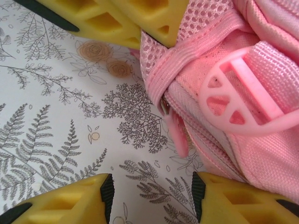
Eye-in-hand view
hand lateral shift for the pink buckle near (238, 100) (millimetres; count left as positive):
-30
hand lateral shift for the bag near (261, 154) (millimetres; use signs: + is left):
-39
